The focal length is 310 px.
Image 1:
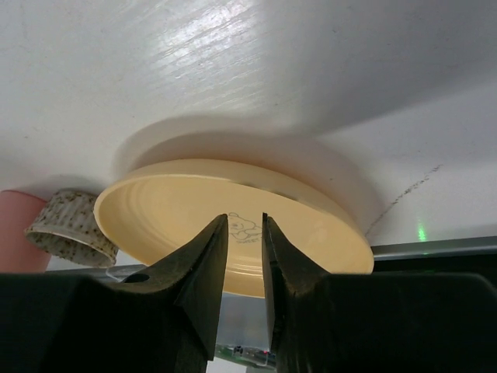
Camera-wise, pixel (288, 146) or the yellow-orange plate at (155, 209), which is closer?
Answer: Pixel (288, 146)
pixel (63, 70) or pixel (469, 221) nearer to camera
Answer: Pixel (63, 70)
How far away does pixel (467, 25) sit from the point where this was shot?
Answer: 3.9 inches
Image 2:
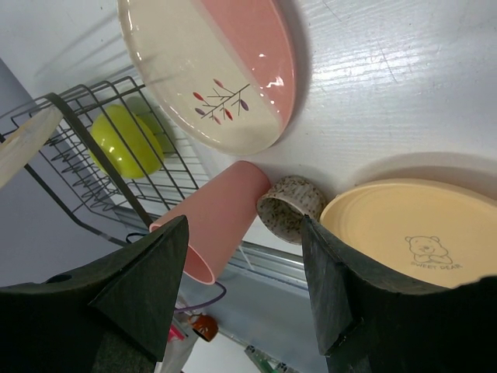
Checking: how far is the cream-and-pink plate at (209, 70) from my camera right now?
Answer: 12.0 inches
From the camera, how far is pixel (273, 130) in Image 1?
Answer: 6.1 inches
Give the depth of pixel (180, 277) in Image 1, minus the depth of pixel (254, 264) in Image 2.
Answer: -18.2 inches
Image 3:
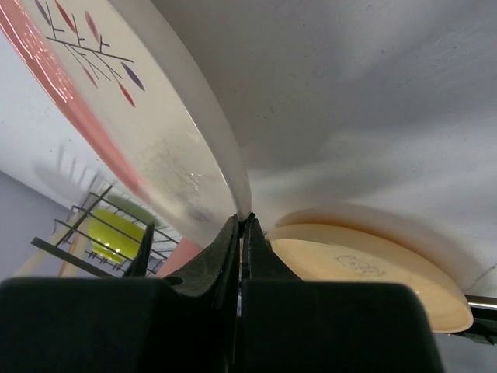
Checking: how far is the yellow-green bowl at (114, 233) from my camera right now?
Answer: 18.2 inches
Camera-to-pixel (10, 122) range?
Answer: 15.4 inches
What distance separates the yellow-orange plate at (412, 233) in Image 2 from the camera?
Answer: 11.1 inches
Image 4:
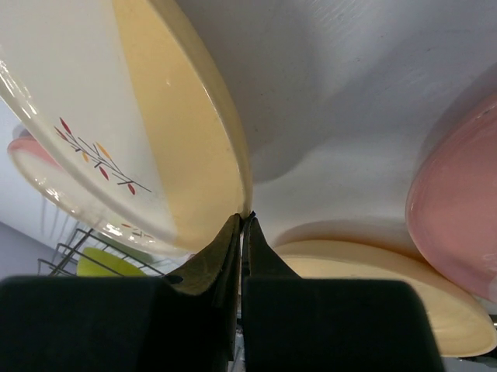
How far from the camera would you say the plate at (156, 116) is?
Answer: 6.1 inches
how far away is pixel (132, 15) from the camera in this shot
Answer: 4.8 inches
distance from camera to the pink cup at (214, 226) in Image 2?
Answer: 11.9 inches
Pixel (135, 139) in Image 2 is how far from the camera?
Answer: 15.3 inches
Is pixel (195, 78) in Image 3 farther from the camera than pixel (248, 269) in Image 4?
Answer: Yes
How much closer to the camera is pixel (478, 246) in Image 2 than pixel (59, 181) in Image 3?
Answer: 12.5 inches
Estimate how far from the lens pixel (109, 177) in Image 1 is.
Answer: 8.6 inches
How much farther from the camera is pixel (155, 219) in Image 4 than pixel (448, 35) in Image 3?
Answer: 5.1 inches
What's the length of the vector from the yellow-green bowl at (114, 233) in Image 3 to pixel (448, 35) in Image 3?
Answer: 18.6 inches
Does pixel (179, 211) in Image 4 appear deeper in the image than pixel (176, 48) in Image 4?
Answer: Yes
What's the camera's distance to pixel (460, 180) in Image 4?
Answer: 5.5 inches
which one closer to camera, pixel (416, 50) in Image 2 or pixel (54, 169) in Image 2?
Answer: Pixel (416, 50) in Image 2
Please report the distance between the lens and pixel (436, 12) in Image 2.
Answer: 6.8 inches
